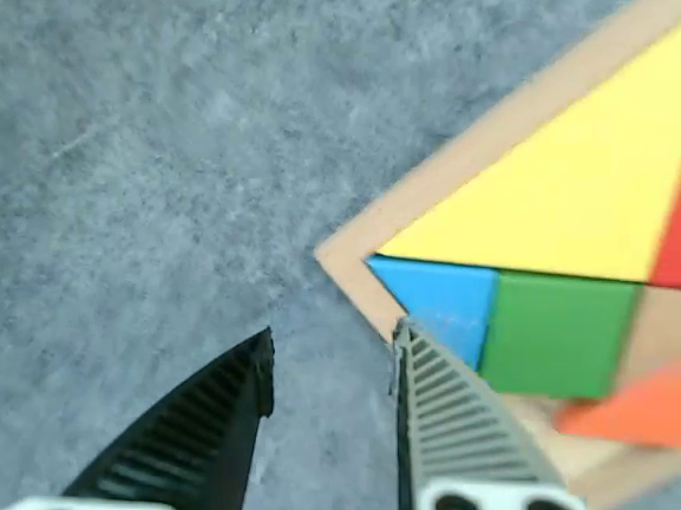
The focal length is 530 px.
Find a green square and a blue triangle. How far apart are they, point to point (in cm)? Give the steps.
Green square: pixel (554, 345), depth: about 14.4 cm
Blue triangle: pixel (449, 298), depth: about 14.3 cm
Offset across the image: about 3.1 cm
Depth offset = 14.4 - 14.3 = 0.1 cm
Total distance = sqrt(offset across the image^2 + depth offset^2) = sqrt(3.1^2 + 0.1^2) = 3.1 cm
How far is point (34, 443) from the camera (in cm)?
18.4
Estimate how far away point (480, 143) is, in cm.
13.0
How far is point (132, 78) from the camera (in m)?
0.141
